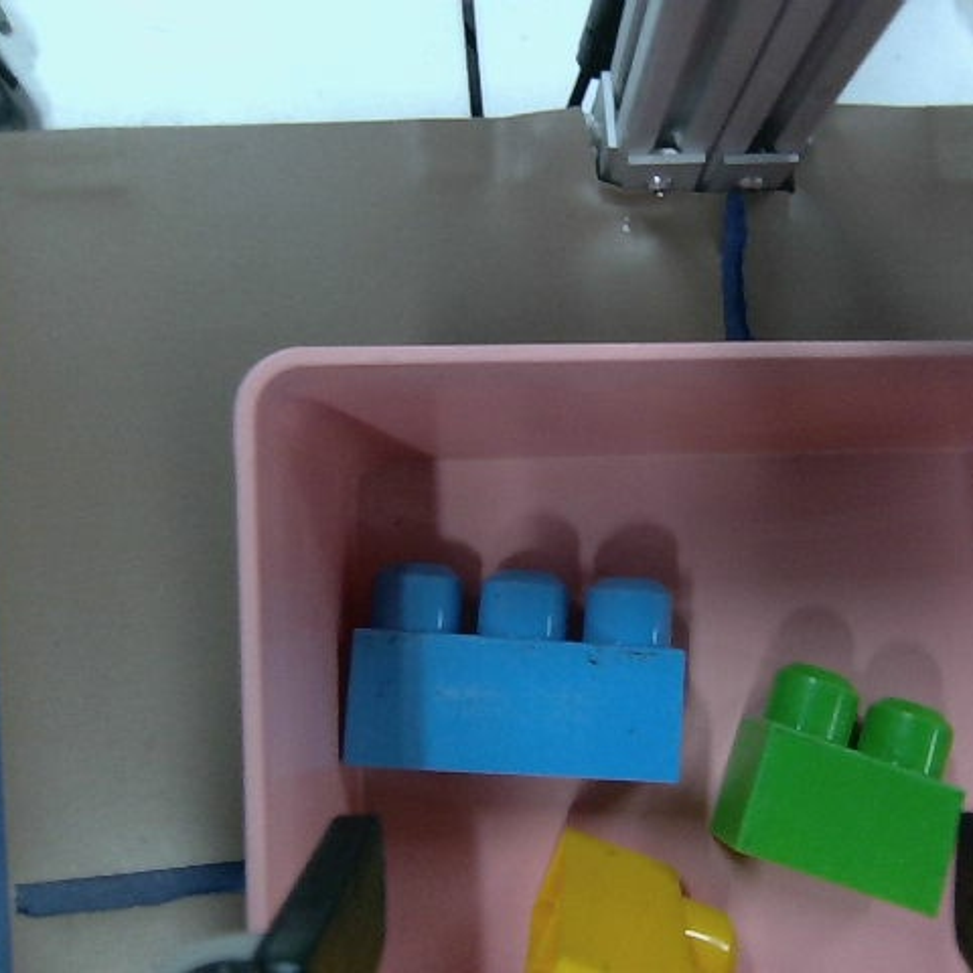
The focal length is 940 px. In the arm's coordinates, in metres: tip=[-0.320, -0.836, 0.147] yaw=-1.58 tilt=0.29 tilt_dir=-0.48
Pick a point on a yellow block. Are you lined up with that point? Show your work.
Yellow block: pixel (613, 911)
Going straight down, the gripper lands at: (600, 749)
Offset right in the image ≈ 0.003 m
Offset up in the image ≈ -0.045 m
Image right, in the arm's axes = (cos(yaw), sin(yaw)) = (cos(-1.58), sin(-1.58)) = (-0.009, -1.000)
Image up, in the arm's axes = (-sin(yaw), cos(yaw)) = (1.000, -0.009)
Move = offset right × image right + offset up × image up = 0.003 × (-0.009, -1.000) + (-0.045) × (1.000, -0.009) = (-0.045, -0.003) m
Goal = tip + move = (-0.320, -0.836) + (-0.045, -0.003) = (-0.365, -0.839) m
Length of the move = √((-0.045)² + (-0.003)²) = 0.045 m
Lined up (within 0.02 m)? 0.045 ≥ 0.02, so no
